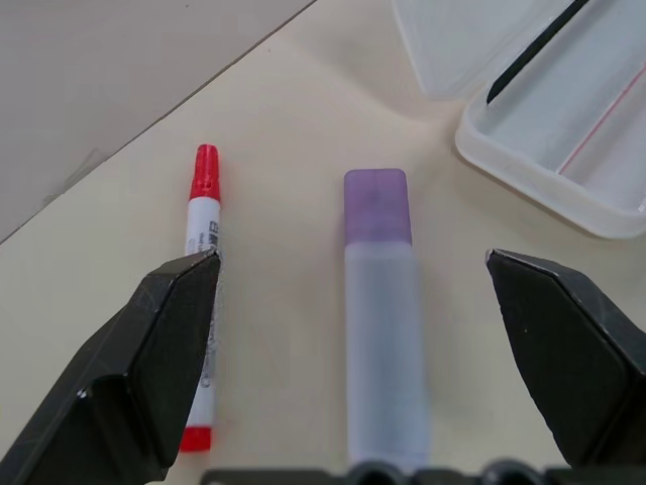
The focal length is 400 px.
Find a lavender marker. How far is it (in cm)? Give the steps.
Location: (382, 312)
Opposite edges: (345, 321), (421, 319)
Size in pixels = √((421 - 345)² + (321 - 319)²) = 76 px
Actual size ≈ 2.7 cm
Distance = focal length · actual size / size in pixels = 400 · 2.7 / 76 = 14.2 cm
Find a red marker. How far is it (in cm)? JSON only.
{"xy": [203, 224], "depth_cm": 16.8}
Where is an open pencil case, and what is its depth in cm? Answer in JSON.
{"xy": [545, 172], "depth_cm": 16.2}
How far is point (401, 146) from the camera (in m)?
0.190
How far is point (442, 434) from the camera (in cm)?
13.3
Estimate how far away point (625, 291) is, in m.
0.149
